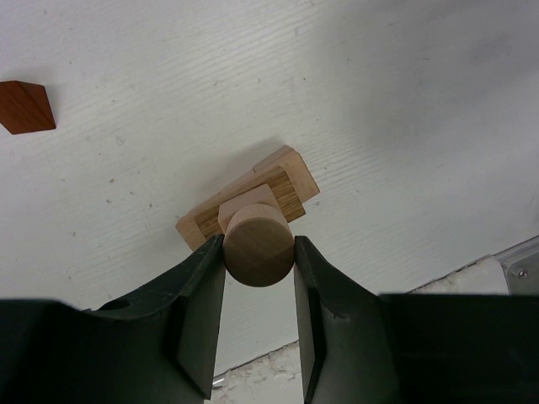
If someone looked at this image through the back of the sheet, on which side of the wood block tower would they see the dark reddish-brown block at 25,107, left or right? Right.
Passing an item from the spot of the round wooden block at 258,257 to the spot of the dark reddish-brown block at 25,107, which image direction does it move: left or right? Left.
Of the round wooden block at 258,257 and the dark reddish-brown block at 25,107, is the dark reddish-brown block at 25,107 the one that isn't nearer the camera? Yes.
